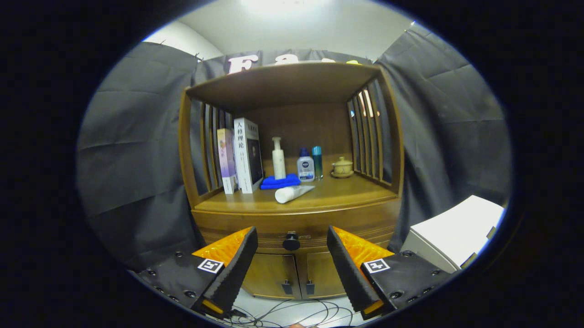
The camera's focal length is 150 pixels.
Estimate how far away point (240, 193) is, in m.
0.44
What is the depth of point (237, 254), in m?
0.08
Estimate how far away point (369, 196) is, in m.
0.32
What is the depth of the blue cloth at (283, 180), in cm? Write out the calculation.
Physical span ≈ 12.2 cm
Edge pixels: (262, 183), (299, 179)
Apparent span = sqrt((299 - 262)^2 + (183 - 179)^2) = 37 px
Distance = focal length * physical span / apparent span = 150 * 12.2 / 37 = 49.5 cm
